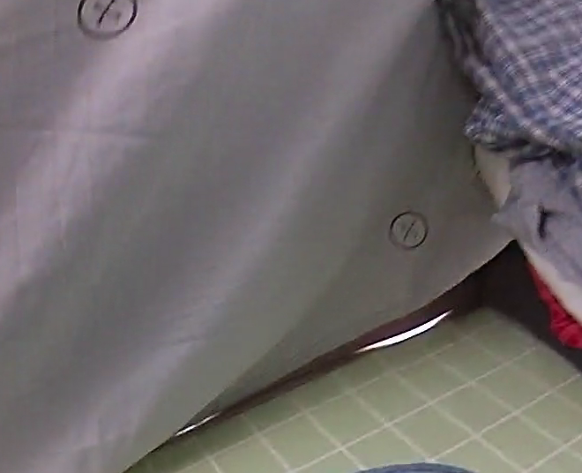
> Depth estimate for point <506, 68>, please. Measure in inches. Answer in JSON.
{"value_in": 14.0}
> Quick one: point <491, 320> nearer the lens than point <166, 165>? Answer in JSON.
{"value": false}
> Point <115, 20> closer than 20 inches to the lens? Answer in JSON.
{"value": true}
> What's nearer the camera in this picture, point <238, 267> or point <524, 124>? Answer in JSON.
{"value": "point <524, 124>"}
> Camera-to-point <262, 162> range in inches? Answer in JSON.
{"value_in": 15.6}
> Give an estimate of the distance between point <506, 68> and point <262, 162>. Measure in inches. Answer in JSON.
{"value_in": 6.0}
